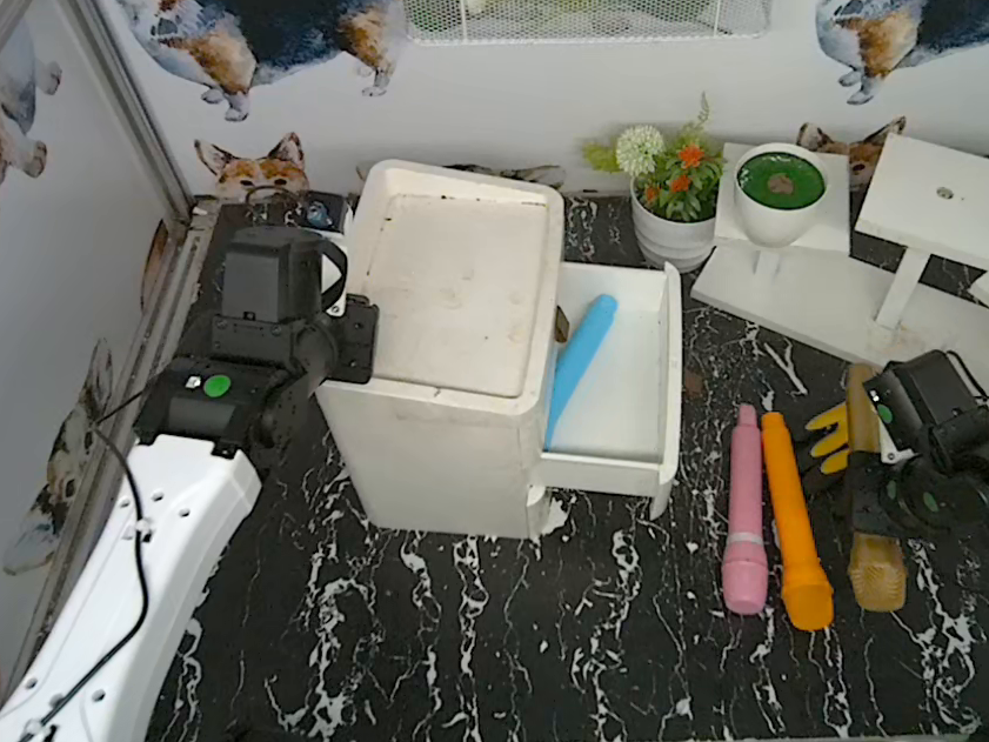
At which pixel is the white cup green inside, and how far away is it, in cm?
(779, 189), 92.5 cm
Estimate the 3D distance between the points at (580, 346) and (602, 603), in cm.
26.2
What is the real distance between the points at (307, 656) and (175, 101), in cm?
70.6
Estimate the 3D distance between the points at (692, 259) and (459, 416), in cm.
48.1
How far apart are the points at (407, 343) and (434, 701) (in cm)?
33.8
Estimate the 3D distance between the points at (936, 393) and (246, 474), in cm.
47.2
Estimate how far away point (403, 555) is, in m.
0.912
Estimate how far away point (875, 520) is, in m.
0.722
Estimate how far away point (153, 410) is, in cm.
51.2
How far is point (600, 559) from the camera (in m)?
0.909
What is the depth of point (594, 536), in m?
0.925
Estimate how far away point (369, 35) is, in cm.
107.7
